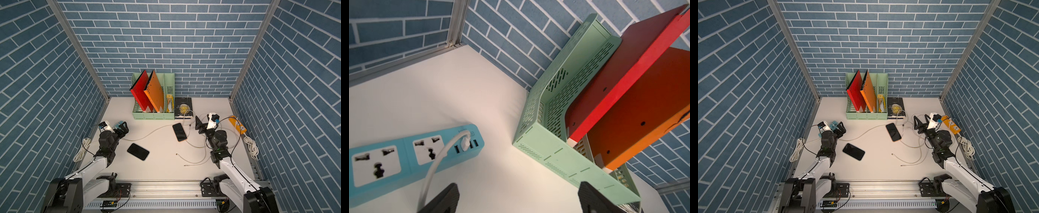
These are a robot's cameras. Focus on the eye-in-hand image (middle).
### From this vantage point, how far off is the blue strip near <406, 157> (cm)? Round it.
15 centimeters

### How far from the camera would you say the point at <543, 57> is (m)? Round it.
0.44 meters

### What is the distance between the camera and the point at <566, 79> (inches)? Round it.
17 inches

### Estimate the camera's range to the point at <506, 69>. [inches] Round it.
19 inches

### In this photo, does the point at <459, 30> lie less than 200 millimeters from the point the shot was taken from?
no

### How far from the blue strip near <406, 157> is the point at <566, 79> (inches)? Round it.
17 inches

